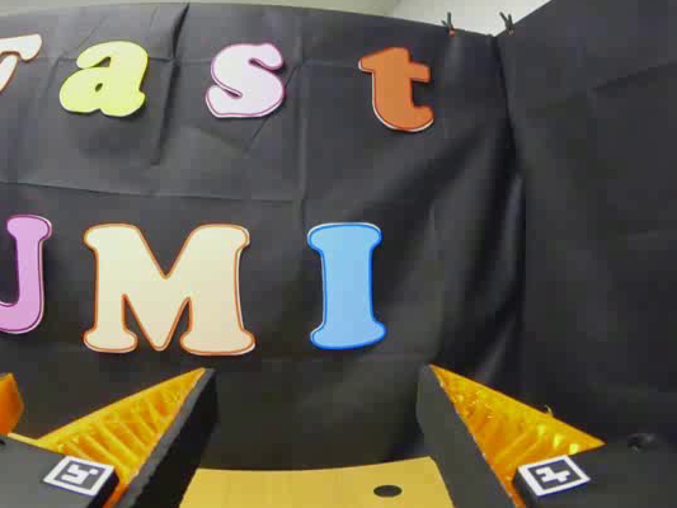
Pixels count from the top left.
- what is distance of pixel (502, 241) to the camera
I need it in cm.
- 98 centimetres
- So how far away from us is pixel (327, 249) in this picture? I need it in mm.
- 880 millimetres
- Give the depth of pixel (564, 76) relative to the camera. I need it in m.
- 0.84 metres
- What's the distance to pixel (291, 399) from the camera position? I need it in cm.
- 83 centimetres
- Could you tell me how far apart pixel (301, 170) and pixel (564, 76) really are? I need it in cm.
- 73 centimetres
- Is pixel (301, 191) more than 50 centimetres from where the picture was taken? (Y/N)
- Y
